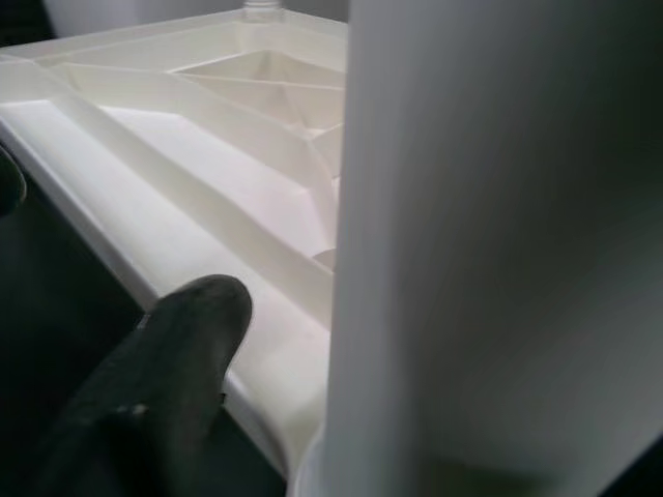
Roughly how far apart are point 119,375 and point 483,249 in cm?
5.3

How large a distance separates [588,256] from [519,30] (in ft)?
0.081

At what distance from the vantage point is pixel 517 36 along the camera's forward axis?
43mm

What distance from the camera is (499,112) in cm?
4.1

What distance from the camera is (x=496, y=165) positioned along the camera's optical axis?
5.5cm

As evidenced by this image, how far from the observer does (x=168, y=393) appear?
2.38 inches

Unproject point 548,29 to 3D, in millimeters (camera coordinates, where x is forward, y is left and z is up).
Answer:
(41, -21, 21)

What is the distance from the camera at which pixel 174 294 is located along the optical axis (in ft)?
0.269

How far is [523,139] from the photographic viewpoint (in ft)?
0.176

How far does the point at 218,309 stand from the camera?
0.259ft

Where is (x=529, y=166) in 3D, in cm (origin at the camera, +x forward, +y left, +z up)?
(5.0, -2.4, 0.9)

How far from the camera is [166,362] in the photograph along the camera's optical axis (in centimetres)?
6.2

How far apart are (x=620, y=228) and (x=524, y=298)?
16mm

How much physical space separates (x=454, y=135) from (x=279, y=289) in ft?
0.347

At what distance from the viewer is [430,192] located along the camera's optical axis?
63 millimetres

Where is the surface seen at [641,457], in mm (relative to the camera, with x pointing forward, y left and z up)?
(57, -42, -29)
